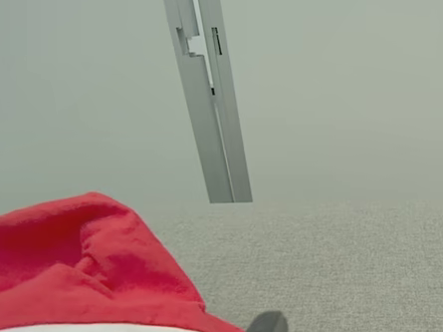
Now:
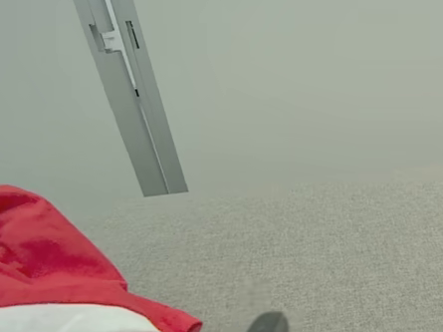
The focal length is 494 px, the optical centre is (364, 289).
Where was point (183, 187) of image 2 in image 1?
[248, 196]
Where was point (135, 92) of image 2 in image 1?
[212, 91]
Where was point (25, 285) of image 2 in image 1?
[108, 301]
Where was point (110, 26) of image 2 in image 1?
[195, 30]
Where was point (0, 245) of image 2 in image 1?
[87, 256]
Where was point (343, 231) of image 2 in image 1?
[415, 264]
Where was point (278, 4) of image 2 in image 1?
[360, 21]
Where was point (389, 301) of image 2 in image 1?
out of view
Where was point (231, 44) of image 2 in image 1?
[309, 57]
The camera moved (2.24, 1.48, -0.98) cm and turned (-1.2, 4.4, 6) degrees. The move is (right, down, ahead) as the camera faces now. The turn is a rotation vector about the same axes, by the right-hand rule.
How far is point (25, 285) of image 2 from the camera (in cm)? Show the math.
Match in image 1: (108, 301)
Lens distortion: too large to triangulate
Depth by eye ≈ 21.3 cm
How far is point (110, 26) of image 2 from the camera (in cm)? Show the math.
Match in image 1: (195, 30)
Lens distortion: too large to triangulate
Depth by eye ≈ 66.3 cm
